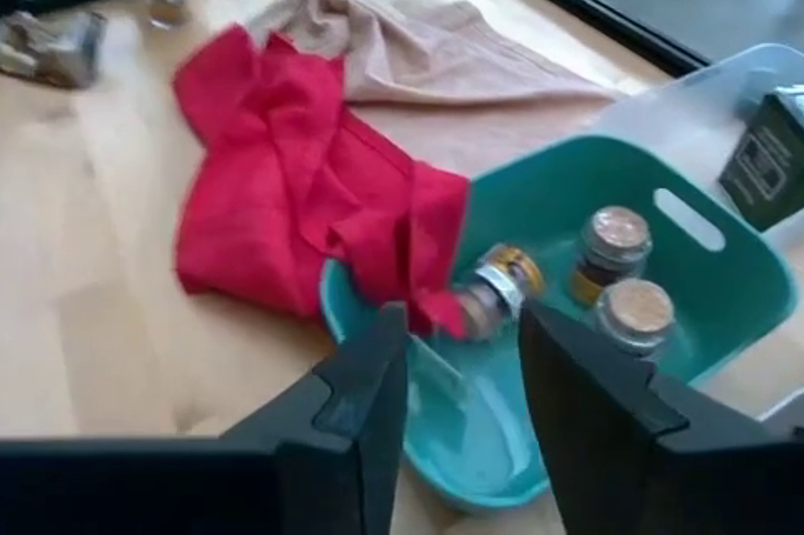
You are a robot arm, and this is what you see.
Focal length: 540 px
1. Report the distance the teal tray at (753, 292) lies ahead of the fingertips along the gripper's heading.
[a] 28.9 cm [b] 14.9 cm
b
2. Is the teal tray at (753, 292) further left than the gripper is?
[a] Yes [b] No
b
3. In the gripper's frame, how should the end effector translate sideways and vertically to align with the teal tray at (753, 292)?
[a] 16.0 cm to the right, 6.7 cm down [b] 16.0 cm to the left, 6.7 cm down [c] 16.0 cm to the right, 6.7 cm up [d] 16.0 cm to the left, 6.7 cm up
a
